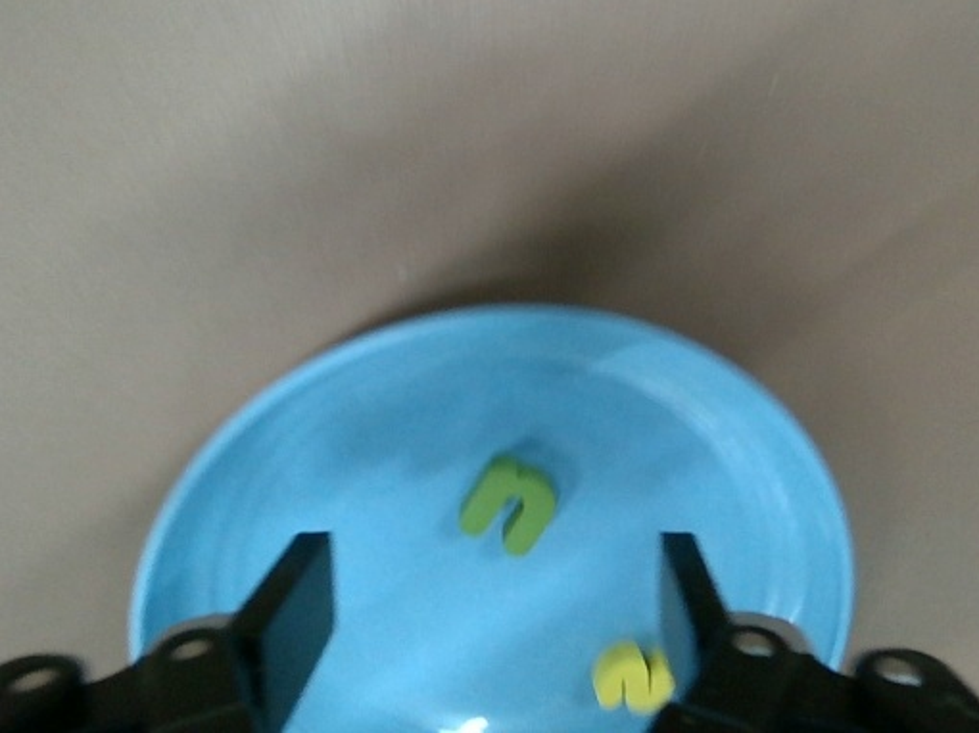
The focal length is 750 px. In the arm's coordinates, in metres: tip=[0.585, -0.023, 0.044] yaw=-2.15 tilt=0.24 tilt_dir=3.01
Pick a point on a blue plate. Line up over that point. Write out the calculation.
Blue plate: at (463, 636)
Spot straight below the gripper: (488, 450)
Error right in the image ≈ -0.010 m
Error up in the image ≈ -0.064 m
Image right, in the arm's axes = (cos(yaw), sin(yaw)) = (cos(-2.15), sin(-2.15)) = (-0.547, -0.837)
Image up, in the arm's axes = (-sin(yaw), cos(yaw)) = (0.837, -0.547)
Move = error right × image right + error up × image up = -0.010 × (-0.547, -0.837) + (-0.064) × (0.837, -0.547) = (-0.048, 0.043) m
New position = tip + move = (0.585, -0.023) + (-0.048, 0.043) = (0.537, 0.020) m
Distance to move = √((-0.048)² + 0.043²) = 0.064 m
Already lined up (within 0.02 m)? 0.064 ≥ 0.02, so no
